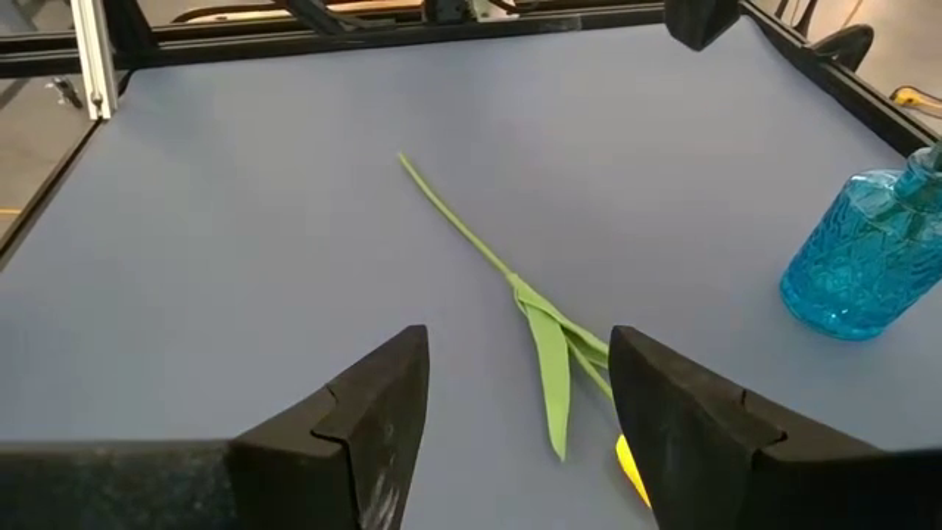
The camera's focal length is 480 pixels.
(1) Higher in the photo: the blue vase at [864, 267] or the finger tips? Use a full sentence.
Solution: In the photo, the blue vase at [864, 267] appears higher than the finger tips.
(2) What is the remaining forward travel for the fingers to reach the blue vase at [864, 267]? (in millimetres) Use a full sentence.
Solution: The remaining forward travel before the fingers are even with the blue vase at [864, 267] is 157 mm.
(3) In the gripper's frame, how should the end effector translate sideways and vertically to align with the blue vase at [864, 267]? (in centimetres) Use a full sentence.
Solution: Aligning the claw with the blue vase at [864, 267] in the tool frame takes 20.8 cm right and 3.9 cm down.
